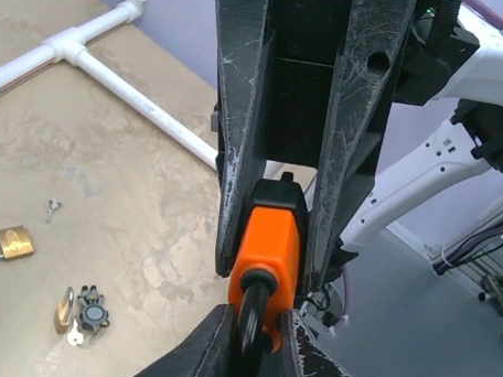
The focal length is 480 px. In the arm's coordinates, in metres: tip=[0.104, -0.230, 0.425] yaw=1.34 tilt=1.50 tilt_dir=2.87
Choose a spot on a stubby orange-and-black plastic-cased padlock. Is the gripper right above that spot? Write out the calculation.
Stubby orange-and-black plastic-cased padlock: pixel (270, 255)
Going straight down, the gripper lands at: (257, 315)
Offset right in the image: about -0.005 m, ignoring height (the point only appears right of the landing spot because of the viewpoint)
Offset up in the image: about 0.011 m
Image right, in the arm's axes = (cos(yaw), sin(yaw)) = (cos(1.34), sin(1.34)) = (0.229, 0.973)
Image up, in the arm's axes = (-sin(yaw), cos(yaw)) = (-0.973, 0.229)
Move = offset right * image right + offset up * image up = -0.005 * (0.229, 0.973) + 0.011 * (-0.973, 0.229) = (-0.012, -0.002) m
New position = tip + move = (0.104, -0.230) + (-0.012, -0.002) = (0.092, -0.232) m
Distance to move = sqrt((-0.012)^2 + (-0.002)^2) = 0.012 m
Lined up (within 0.02 m)? 0.012 < 0.02, so yes
